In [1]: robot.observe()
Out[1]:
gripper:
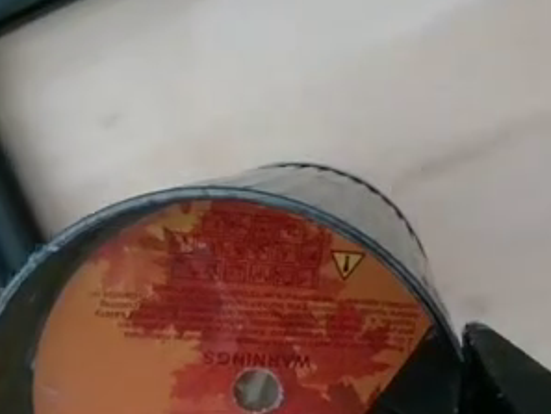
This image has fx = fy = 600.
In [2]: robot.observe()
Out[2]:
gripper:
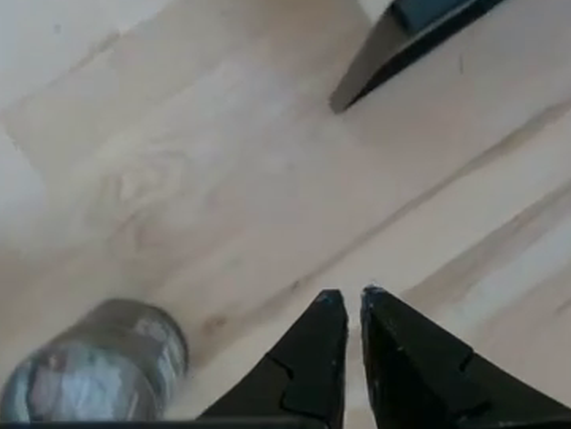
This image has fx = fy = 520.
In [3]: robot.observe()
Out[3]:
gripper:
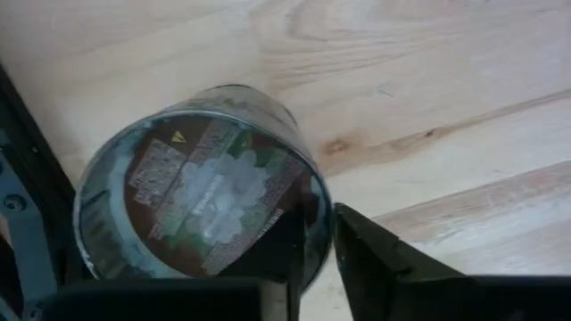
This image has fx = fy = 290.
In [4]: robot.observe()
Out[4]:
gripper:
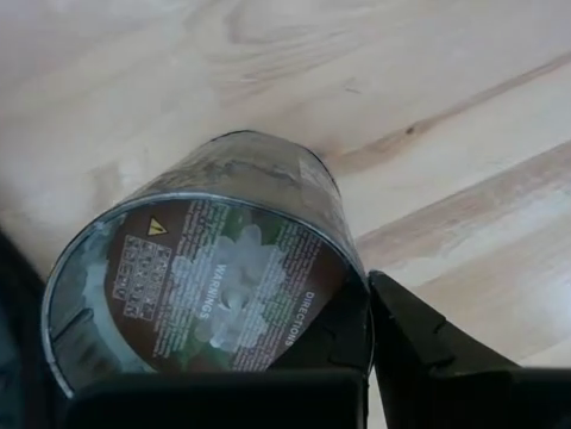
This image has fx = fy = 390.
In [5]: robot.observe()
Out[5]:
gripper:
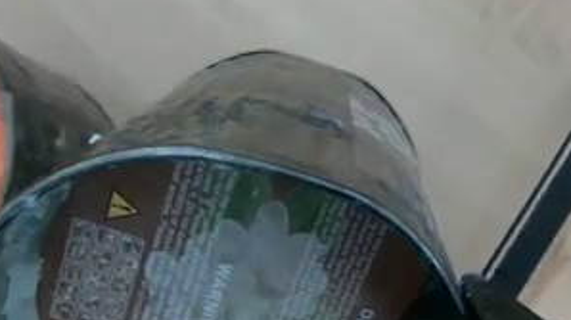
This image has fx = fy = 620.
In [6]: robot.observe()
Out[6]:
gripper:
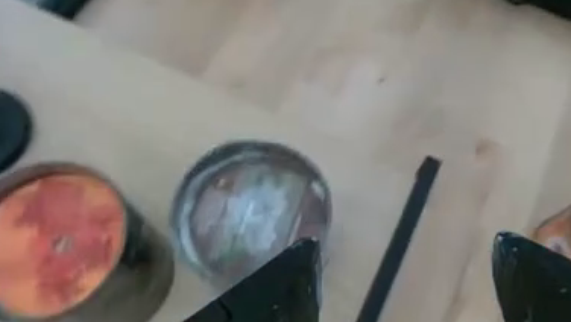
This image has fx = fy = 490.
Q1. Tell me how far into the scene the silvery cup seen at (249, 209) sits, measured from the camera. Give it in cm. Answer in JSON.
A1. {"estimate_cm": 25.6}

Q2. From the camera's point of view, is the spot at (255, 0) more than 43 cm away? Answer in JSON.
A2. {"estimate": true}

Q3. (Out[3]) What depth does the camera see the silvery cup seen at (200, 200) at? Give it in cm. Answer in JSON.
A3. {"estimate_cm": 10.1}

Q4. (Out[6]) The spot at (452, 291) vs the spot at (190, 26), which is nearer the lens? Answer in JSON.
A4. {"estimate": "spot at (452, 291)"}

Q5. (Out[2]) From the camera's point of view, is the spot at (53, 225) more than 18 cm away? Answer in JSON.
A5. {"estimate": true}

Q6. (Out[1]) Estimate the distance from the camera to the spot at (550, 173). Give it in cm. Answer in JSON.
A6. {"estimate_cm": 21.7}

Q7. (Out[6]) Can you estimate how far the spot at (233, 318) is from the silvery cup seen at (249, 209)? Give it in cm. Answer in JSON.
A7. {"estimate_cm": 18.6}

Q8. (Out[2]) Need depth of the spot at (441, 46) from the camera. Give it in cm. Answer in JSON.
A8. {"estimate_cm": 32.8}

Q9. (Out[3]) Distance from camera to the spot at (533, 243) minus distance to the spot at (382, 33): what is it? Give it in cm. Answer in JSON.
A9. {"estimate_cm": 5.1}

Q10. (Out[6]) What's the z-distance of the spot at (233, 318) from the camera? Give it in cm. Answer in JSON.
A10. {"estimate_cm": 7.0}

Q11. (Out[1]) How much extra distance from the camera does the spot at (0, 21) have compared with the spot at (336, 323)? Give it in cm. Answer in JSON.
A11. {"estimate_cm": 14.8}

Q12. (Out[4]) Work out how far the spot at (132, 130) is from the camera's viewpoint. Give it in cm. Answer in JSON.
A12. {"estimate_cm": 19.7}

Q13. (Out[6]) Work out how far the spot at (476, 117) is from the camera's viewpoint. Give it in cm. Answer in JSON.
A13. {"estimate_cm": 51.9}

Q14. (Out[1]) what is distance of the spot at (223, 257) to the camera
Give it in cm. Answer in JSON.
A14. {"estimate_cm": 10.8}

